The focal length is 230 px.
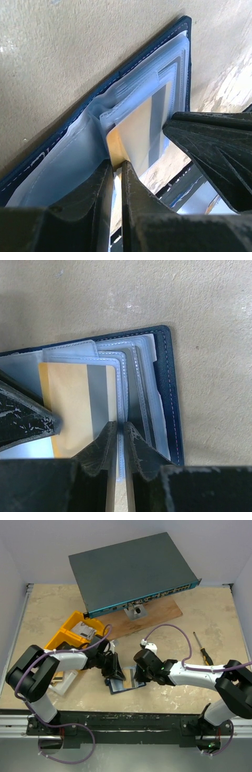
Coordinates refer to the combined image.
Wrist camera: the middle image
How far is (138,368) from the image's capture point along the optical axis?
0.14 meters

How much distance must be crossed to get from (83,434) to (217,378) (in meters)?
0.10

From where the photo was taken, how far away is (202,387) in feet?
0.46

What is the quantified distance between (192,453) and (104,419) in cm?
6.5

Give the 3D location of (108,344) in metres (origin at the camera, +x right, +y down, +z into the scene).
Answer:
(-0.011, -0.026, 0.145)

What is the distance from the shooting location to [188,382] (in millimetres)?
143

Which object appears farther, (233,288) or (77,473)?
(233,288)

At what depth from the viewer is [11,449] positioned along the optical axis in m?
0.19

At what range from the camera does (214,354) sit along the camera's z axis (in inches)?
5.28

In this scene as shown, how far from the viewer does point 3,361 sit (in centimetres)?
17.7

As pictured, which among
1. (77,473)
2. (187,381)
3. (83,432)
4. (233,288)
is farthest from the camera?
(83,432)

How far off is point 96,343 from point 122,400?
0.135 ft

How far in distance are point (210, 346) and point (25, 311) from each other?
0.13m

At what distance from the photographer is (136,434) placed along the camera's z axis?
116 millimetres

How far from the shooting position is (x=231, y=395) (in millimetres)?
137

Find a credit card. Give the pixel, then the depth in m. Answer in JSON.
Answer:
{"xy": [73, 407], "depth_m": 0.160}

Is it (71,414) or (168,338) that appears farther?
(71,414)

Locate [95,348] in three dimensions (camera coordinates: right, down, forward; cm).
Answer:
(-2.0, -2.4, 14.8)
